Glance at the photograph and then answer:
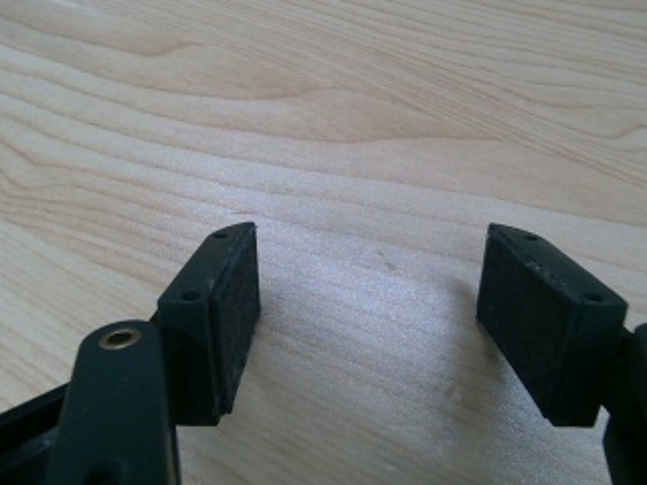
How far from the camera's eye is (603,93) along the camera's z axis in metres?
0.145

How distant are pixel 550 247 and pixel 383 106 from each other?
7.9 cm

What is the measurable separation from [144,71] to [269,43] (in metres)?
0.045

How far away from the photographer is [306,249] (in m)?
0.118

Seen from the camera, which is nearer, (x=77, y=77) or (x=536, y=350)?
(x=536, y=350)

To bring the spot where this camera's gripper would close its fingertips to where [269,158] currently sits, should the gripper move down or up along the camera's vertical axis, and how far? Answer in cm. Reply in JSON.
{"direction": "up", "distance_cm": 3.2}

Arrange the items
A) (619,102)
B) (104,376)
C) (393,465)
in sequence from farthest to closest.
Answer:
(619,102), (393,465), (104,376)

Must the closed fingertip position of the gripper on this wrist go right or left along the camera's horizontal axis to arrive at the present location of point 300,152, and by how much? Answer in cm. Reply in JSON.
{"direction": "left", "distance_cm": 1.9}

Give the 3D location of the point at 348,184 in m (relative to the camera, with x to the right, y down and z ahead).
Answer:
(0.007, -0.017, 0.128)

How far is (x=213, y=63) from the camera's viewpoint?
0.507ft

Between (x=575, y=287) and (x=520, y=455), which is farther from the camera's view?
(x=520, y=455)

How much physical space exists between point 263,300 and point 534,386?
0.211 feet

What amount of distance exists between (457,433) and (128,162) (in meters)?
0.117

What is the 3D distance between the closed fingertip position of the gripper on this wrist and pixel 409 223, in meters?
0.019

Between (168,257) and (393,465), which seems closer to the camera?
(393,465)

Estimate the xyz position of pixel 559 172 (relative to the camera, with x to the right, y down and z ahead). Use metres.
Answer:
(0.070, -0.021, 0.129)

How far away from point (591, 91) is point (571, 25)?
0.036 metres

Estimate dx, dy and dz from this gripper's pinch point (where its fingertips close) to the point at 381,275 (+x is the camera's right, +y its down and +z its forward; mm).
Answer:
(3, 2, 2)

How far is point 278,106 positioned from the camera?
0.473 feet

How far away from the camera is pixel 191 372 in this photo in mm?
68

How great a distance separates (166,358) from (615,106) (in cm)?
15.5

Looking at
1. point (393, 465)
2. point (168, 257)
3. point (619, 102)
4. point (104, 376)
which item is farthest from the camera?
point (619, 102)

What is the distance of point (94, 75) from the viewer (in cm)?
15.3

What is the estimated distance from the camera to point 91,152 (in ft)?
0.447

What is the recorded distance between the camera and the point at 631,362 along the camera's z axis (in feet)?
0.205

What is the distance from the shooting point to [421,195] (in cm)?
12.6

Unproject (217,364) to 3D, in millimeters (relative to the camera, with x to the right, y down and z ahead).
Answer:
(-16, 19, 68)
